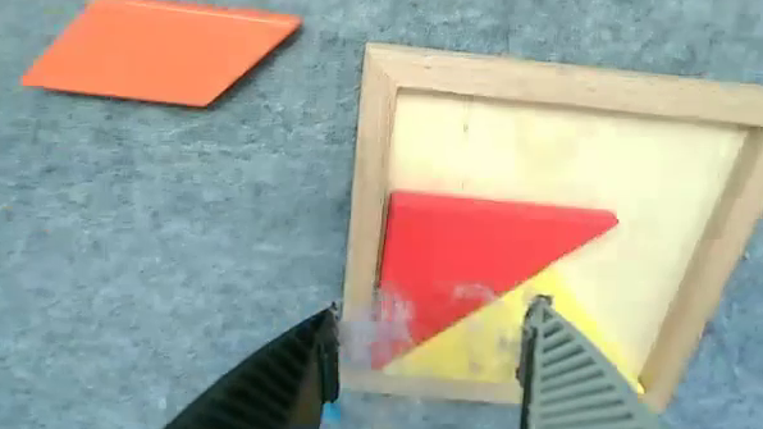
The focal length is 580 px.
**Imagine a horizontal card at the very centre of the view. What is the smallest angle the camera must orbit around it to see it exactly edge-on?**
63 deg.

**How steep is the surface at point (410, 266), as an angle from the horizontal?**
2 deg.

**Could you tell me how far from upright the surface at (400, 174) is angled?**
86 deg.

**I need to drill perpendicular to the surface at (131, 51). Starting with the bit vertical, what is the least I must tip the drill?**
3 deg.

